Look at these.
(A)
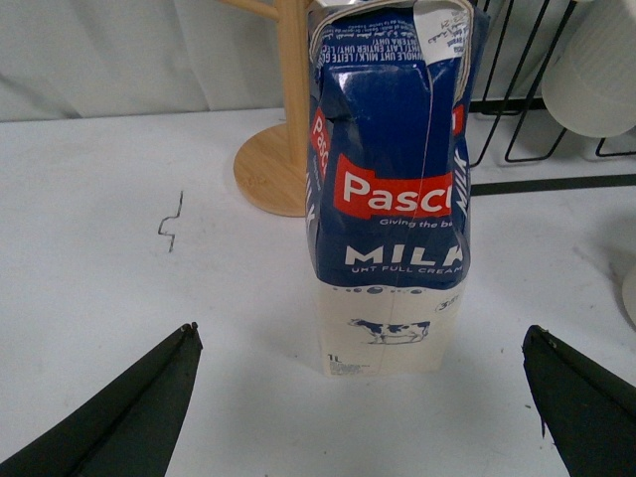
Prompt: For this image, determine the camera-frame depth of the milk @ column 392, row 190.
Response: 108 millimeters

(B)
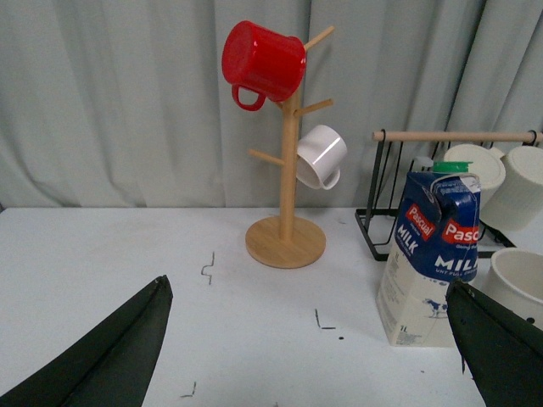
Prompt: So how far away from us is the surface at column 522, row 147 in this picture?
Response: 455 millimeters

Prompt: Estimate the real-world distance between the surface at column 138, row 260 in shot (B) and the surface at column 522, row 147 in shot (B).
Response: 559 millimeters

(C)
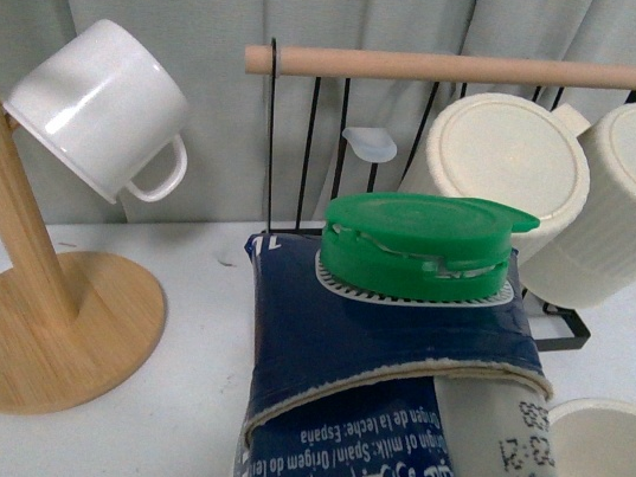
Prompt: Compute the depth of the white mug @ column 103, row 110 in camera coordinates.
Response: 220 millimeters

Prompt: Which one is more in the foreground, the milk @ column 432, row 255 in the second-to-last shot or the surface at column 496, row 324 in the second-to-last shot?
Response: the surface at column 496, row 324 in the second-to-last shot

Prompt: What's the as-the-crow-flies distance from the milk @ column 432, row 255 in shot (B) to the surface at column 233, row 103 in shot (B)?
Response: 334 millimeters

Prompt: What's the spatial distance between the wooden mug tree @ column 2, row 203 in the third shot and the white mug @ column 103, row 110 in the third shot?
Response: 69 millimeters

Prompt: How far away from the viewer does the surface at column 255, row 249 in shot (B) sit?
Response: 503 millimeters

